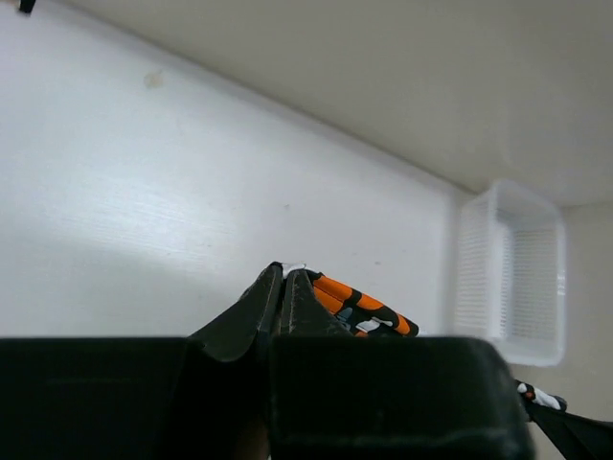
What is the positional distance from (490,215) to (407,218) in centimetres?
15.7

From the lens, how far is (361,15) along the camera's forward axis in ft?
1.31

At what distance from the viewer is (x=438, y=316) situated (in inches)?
29.39

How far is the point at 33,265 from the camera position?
1.412ft

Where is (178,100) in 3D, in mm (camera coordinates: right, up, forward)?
(-172, 190, 533)

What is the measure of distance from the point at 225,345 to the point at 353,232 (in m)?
0.60

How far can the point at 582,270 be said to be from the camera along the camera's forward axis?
775mm

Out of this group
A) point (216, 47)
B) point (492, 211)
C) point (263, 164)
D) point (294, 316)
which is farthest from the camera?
point (492, 211)

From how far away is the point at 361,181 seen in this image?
68.4cm

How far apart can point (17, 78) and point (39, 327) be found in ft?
0.97

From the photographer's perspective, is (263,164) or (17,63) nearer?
(17,63)

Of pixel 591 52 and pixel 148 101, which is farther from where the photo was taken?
pixel 148 101

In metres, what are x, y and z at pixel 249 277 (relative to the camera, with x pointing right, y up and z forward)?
(-0.074, -0.065, 0.560)

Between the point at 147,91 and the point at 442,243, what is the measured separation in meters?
0.61

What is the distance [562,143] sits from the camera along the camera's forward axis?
1.875ft

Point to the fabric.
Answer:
(364, 309)

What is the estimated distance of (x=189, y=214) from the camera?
1.722 ft

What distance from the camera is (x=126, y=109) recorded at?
1.633 feet
